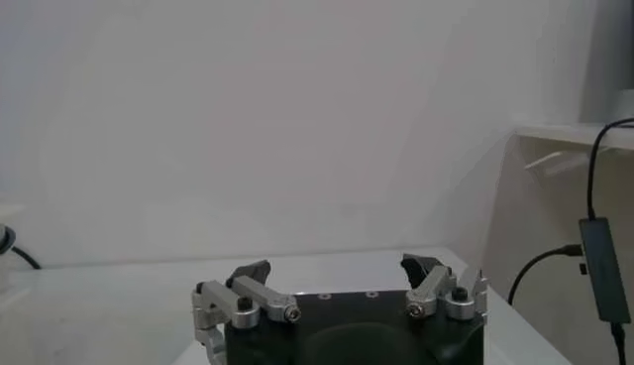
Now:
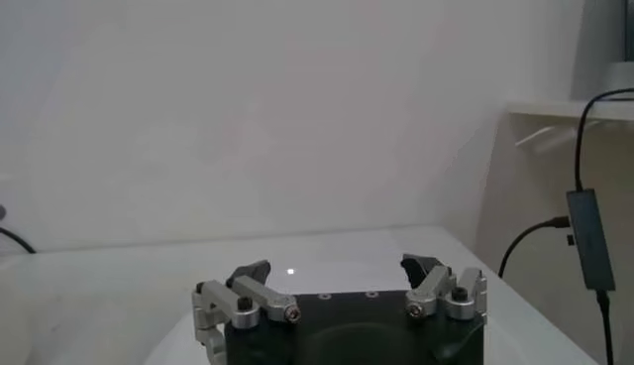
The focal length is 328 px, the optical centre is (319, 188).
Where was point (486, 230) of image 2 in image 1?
[495, 254]
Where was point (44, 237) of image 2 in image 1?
[50, 253]
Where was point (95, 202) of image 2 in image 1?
[102, 219]
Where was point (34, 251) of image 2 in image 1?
[39, 267]
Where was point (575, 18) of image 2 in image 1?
[583, 45]
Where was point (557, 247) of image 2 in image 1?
[568, 273]
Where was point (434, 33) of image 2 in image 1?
[443, 58]
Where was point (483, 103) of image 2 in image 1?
[492, 127]
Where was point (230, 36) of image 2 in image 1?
[241, 58]
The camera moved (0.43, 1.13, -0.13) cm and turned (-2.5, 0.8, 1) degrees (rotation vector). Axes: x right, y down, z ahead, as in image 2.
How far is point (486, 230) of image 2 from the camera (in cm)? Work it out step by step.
Match in image 1: (495, 254)
Lens distortion: small
With the camera's turn undone = (495, 254) rotated by (2.5, -0.8, -1) degrees = (489, 236)
Disparity in y = 236 - 230 = 6 px, too small to triangulate
Depth ≈ 61.5 cm
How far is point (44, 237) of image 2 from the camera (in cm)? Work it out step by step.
Match in image 1: (50, 253)
Lens distortion: small
With the camera's turn undone = (50, 253) rotated by (2.5, -0.8, -1) degrees = (46, 244)
Disparity in y = 244 - 237 = 7 px, too small to triangulate
Depth ≈ 56.5 cm
